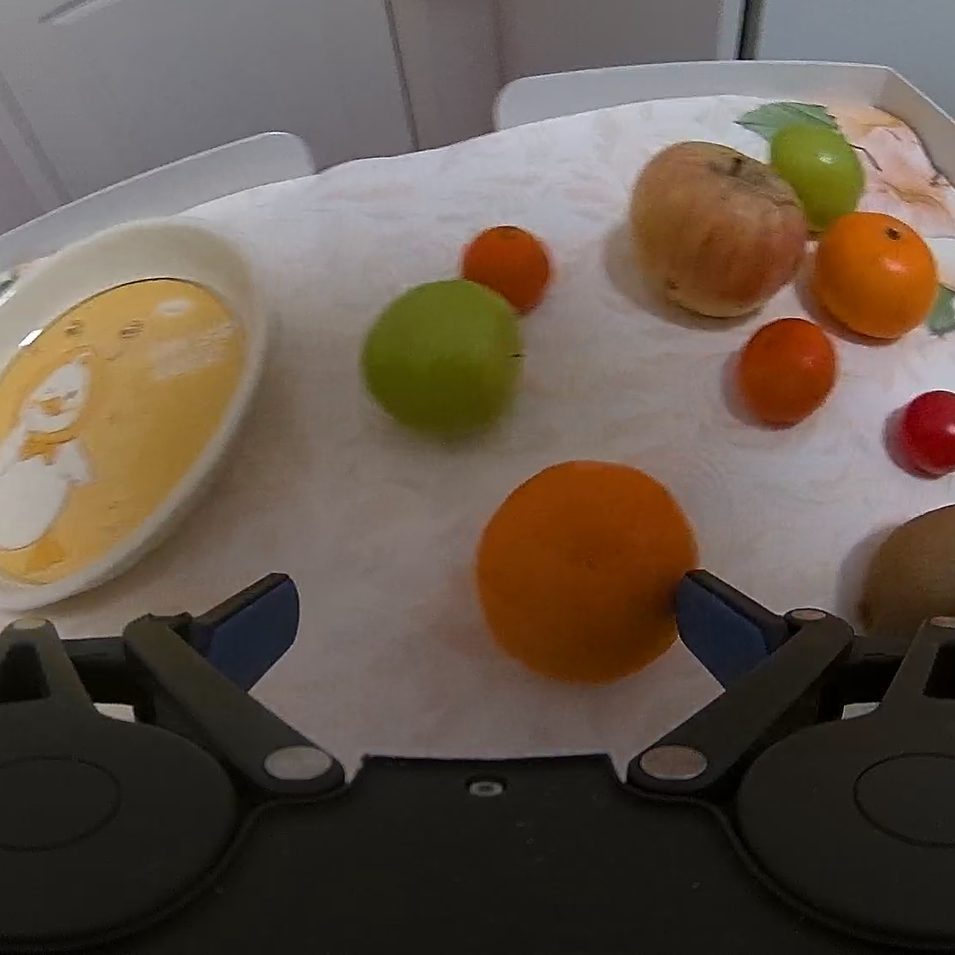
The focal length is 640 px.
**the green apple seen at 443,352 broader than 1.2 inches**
Yep

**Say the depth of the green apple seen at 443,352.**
19.8 centimetres

